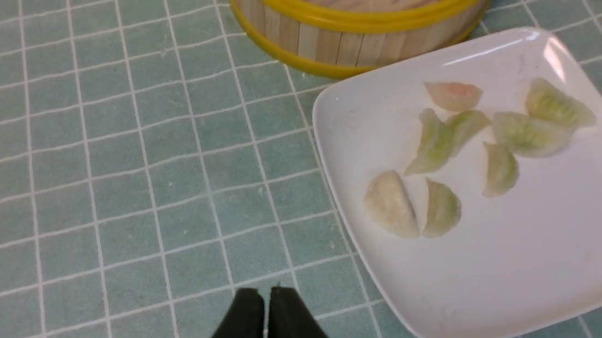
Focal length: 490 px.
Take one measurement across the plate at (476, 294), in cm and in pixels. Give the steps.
Actual span ≈ 24.0 cm
Edges: (437, 51), (524, 333)
Span in the image = sqrt((524 - 437)^2 + (333 - 51)^2) = 295 px
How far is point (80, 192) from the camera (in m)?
0.412
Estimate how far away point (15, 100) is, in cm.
45.2
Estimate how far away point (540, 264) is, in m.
0.369
